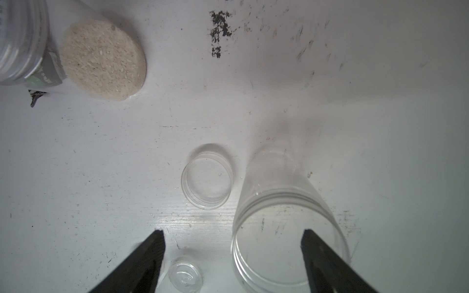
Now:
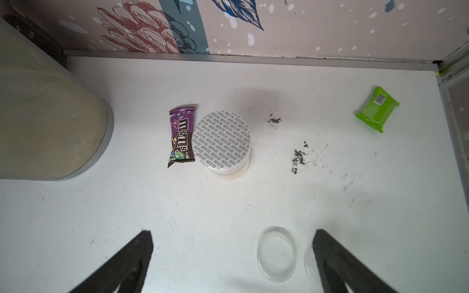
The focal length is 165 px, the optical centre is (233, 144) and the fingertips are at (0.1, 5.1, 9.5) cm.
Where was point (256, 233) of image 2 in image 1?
[182, 159]
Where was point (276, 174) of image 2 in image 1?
[190, 67]
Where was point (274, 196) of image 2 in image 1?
[195, 103]
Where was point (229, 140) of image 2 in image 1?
out of view
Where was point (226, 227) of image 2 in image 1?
[143, 162]
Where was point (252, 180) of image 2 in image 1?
[158, 89]
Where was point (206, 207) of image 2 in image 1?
[111, 145]
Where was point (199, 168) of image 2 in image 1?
[83, 95]
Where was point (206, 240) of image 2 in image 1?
[126, 184]
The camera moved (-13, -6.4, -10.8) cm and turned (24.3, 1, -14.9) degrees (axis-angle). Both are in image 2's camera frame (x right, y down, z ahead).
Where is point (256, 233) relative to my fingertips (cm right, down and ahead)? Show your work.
In image 1: (182, 159)
Lens distortion: small
Corrected for the turn = (182, 159) rotated by (-24.3, -1, 14.9) degrees = (160, 220)
Shift in x = 160 - 256 = -96 px
Pixels from centre = 160 - 233 = -73 px
Depth = (focal length * move right - pixels from centre * move ahead) / shift = (165 * (-13) - (-73) * (-10.8)) / (-96) = (-2145 - 788.4) / (-96) = -2933.4 / (-96) = 30.6 cm
Right of the camera: about 4.4 cm
Down from the camera: about 15.5 cm
Offset = (right, down, depth) - fingertips = (4.4, 15.5, 30.6) - (0.1, 5.1, 9.5) = (4.3, 10.4, 21.1) cm
Is that point where the fingertips would close? no
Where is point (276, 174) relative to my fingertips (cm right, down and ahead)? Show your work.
In image 1: (190, 67)
Lens distortion: small
Corrected for the turn = (190, 67) rotated by (-24.3, -1, 14.9) degrees = (202, 133)
Shift in x = 202 - 276 = -74 px
Pixels from centre = 202 - 233 = -31 px
Depth = (focal length * move right - pixels from centre * move ahead) / shift = (165 * (-13) - (-31) * (-10.8)) / (-74) = (-2145 - 334.8) / (-74) = -2479.8 / (-74) = 33.5 cm
Right of the camera: about 8.8 cm
Down from the camera: about 5.6 cm
Offset = (right, down, depth) - fingertips = (8.8, 5.6, 33.5) - (0.1, 5.1, 9.5) = (8.7, 0.5, 24.0) cm
Is that point where the fingertips would close? no
